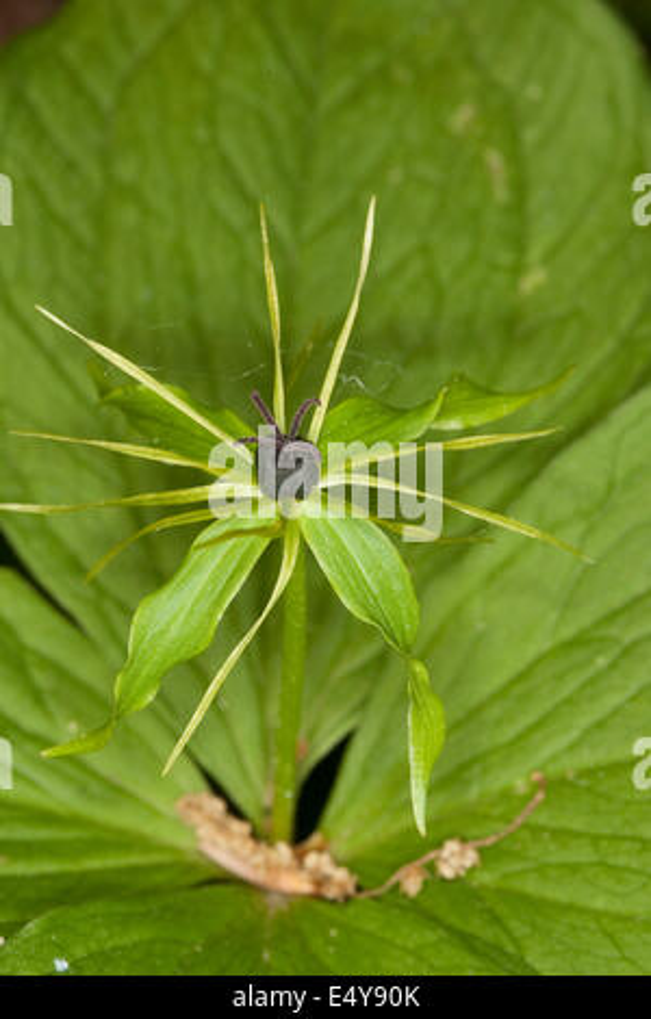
Say the depth of the dry plant debris at (x=317, y=859).
Options: 6.0 cm | 9.8 cm | 26.6 cm | 16.2 cm
-> 26.6 cm
Note to self: check how much farther point (x=14, y=729) is from the camera than point (x=237, y=538).
Options: 4.6 cm | 2.6 cm | 8.1 cm
-> 4.6 cm
What is the distance between the broad green leaf at (x=179, y=618) and the dry plant debris at (x=317, y=859), measured point to point?
Options: 3.4 cm | 6.1 cm | 11.0 cm | 1.9 cm
-> 6.1 cm
I want to know how far point (x=87, y=1) is from the camera.
Options: 31.0 cm | 20.1 cm
-> 31.0 cm
The green stem at (x=289, y=701) is how far from the camera?
Options: 24.0 cm | 13.9 cm
-> 24.0 cm
